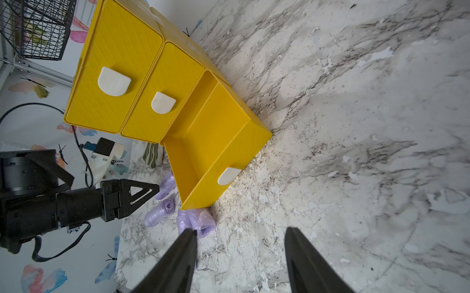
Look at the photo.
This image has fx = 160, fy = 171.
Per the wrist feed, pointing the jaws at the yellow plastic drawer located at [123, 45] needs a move up.
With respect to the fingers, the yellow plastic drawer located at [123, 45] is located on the left.
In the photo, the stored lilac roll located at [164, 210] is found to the left of the gripper.
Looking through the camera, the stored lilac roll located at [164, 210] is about thirty-eight centimetres away.
